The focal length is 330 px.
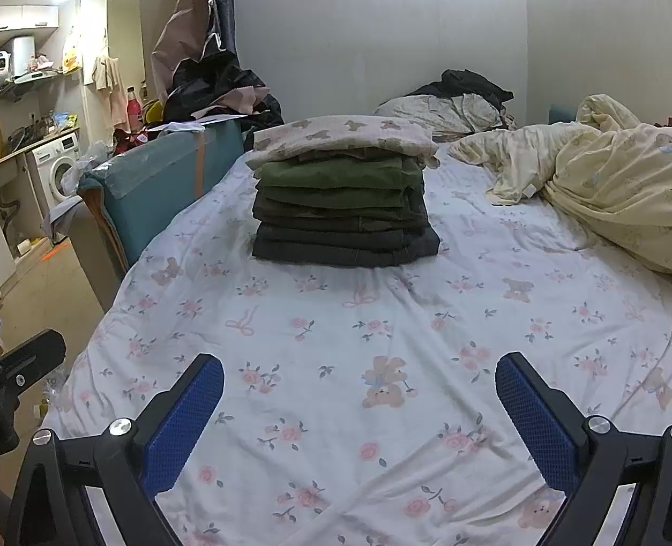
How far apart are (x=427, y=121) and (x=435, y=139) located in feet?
0.307

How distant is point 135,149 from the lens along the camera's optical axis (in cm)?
59.4

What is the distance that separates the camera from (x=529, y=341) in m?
0.363

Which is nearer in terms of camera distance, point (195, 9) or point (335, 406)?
point (335, 406)

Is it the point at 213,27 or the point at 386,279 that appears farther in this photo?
the point at 213,27

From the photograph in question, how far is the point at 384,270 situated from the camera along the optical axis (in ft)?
1.784

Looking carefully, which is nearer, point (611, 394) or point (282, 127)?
point (611, 394)

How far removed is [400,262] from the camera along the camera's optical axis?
55.0cm

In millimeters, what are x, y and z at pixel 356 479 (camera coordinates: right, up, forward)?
(16, -192, 263)

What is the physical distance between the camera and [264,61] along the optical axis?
4.506 feet

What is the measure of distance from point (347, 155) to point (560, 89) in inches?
53.16

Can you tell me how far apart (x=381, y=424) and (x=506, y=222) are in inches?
19.05

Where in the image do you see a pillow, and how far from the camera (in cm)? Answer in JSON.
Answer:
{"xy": [442, 109], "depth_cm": 135.4}

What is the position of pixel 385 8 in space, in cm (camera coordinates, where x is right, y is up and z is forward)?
(21.6, 128.8, 121.5)

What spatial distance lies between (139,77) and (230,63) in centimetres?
270.9

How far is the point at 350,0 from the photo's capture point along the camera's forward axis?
3.927 feet

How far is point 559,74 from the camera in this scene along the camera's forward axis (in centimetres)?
107.0

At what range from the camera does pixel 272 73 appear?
140.7 centimetres
